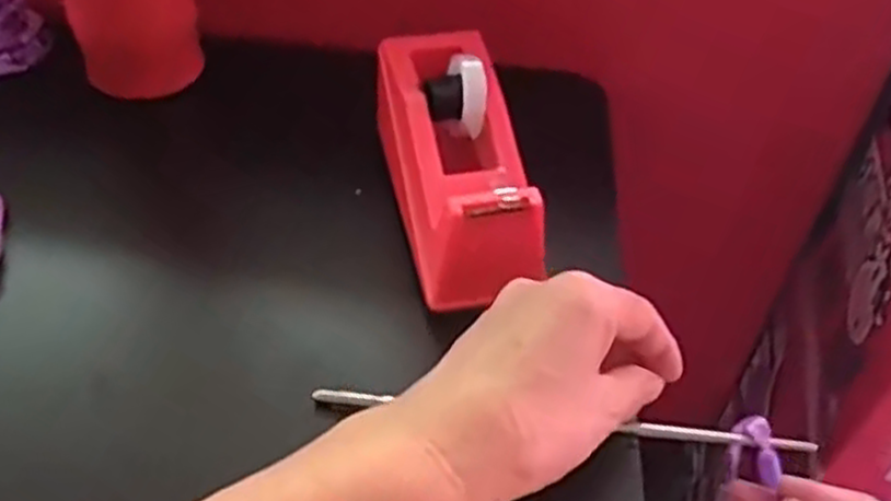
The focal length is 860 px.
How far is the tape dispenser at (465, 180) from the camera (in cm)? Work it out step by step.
Opposite edges: (413, 35), (490, 303)
Physical span ~ 14.4 cm
Span in the image = sqrt((490 - 413)**2 + (303 - 35)**2) = 279 px
Distance = focal length * physical span / span in the image = 860 * 14.4 / 279 = 44.4 cm
